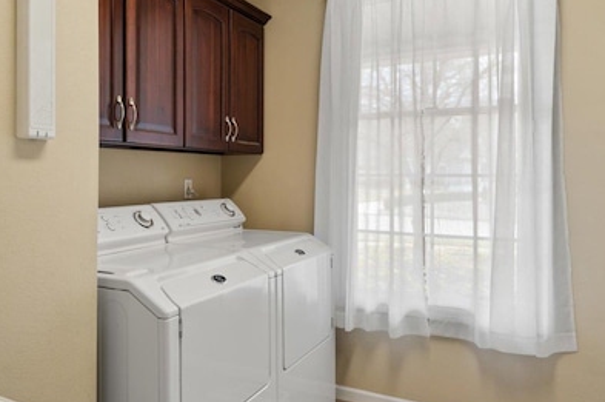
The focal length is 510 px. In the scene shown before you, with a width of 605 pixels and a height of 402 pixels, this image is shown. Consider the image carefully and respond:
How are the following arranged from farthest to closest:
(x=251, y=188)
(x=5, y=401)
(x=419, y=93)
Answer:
(x=251, y=188) → (x=419, y=93) → (x=5, y=401)

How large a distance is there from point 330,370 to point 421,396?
512 millimetres

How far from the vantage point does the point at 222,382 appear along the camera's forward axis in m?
1.86

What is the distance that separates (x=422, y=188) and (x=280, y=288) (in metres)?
0.98

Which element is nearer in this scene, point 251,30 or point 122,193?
point 122,193

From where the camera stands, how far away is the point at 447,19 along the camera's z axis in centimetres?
270

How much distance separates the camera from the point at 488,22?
8.63ft

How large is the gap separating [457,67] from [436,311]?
1281 millimetres

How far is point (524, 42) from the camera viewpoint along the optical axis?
2.55 metres

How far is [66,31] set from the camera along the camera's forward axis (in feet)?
4.65

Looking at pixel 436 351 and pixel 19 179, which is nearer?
pixel 19 179

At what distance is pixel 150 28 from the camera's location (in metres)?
2.23

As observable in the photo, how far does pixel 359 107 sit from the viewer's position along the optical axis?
2.89 metres

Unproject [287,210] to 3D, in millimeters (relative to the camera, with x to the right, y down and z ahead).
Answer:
(-104, 55, 3186)

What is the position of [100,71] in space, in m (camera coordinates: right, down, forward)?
(-0.80, -0.51, 1.93)

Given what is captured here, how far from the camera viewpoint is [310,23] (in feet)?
10.1

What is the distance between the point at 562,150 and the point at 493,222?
47 cm

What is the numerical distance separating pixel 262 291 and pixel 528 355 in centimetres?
140

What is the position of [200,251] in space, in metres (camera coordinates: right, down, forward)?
(-0.45, 0.22, 2.23)

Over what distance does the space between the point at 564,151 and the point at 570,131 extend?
99 mm

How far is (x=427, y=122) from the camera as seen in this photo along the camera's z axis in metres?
2.76

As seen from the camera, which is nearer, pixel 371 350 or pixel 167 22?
pixel 167 22

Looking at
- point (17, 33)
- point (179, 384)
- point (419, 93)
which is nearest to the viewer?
point (17, 33)
